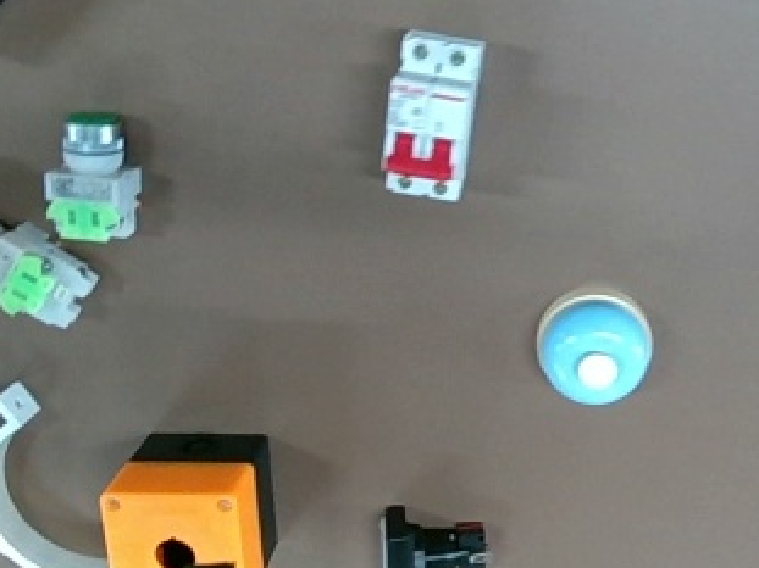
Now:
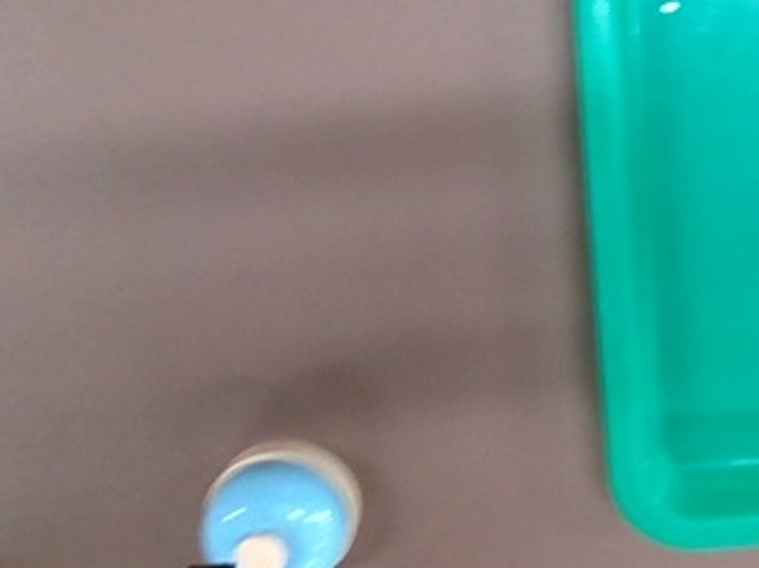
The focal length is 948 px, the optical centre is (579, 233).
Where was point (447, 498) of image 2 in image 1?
[715, 360]
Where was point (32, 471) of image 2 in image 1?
[410, 263]
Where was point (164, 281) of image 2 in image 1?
[566, 144]
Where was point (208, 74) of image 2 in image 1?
out of view
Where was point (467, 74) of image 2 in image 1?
out of view
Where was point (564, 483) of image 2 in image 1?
out of view
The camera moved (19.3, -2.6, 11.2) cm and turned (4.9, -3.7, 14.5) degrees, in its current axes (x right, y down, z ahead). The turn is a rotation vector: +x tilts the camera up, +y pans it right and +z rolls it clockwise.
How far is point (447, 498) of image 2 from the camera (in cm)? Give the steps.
Same point in image 1: (715, 360)
Lens distortion: small
Corrected for the turn = (715, 360) rotated by (-4.9, 3.7, -14.5) degrees = (819, 398)
Shift in x = 819 - 447 = 372 px
Pixels from centre = 819 - 579 = 240 px
Depth = (focal length * move right - pixels from centre * move ahead) / shift = (948 * 19.3 - 240 * 11.2) / 372 = (18296.4 - 2688) / 372 = 15608.4 / 372 = 42.0 cm
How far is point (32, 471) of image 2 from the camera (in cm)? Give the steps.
Same point in image 1: (410, 263)
Lens distortion: small
Corrected for the turn = (410, 263) rotated by (-4.9, 3.7, -14.5) degrees = (494, 377)
Shift in x = 494 - 32 = 462 px
Pixels from centre = 494 - 579 = -85 px
Depth = (focal length * move right - pixels from centre * move ahead) / shift = (948 * 19.3 - (-85) * 11.2) / 462 = (18296.4 - (-952)) / 462 = 19248.4 / 462 = 41.7 cm
